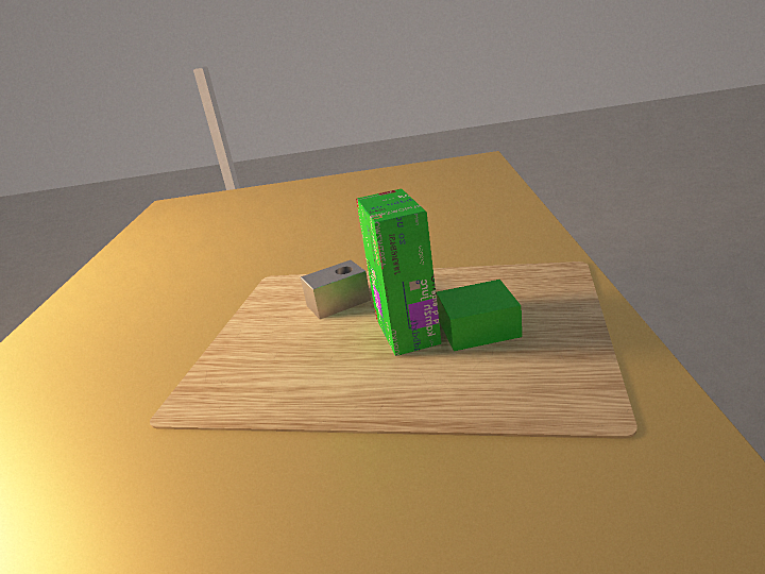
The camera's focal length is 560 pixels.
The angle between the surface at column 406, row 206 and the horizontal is 0°.
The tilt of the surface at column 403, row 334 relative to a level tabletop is 90°.
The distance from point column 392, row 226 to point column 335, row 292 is 15.7 cm.
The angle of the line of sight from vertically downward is 63°.
